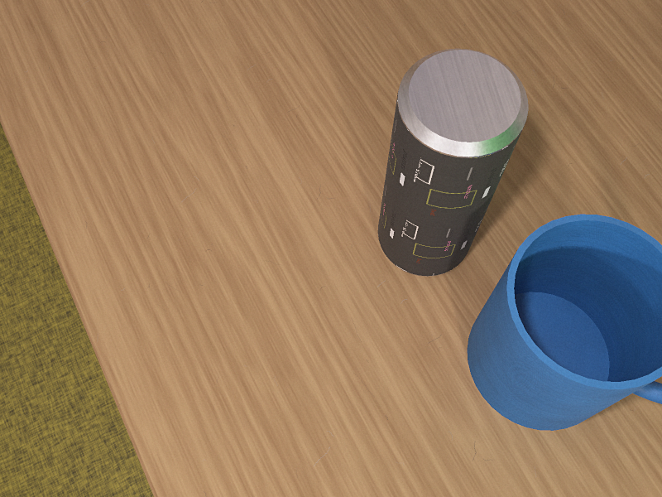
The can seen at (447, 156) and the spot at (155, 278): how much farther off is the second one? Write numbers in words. One hundred sixteen millimetres
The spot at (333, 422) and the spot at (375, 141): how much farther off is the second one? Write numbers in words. Sixty-nine millimetres
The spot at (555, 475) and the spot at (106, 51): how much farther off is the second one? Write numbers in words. One hundred six millimetres
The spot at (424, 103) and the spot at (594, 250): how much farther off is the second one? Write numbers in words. Forty-nine millimetres
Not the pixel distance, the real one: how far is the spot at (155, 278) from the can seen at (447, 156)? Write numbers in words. One hundred ninety-two millimetres
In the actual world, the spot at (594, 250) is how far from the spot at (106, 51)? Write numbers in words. Three hundred twenty-four millimetres
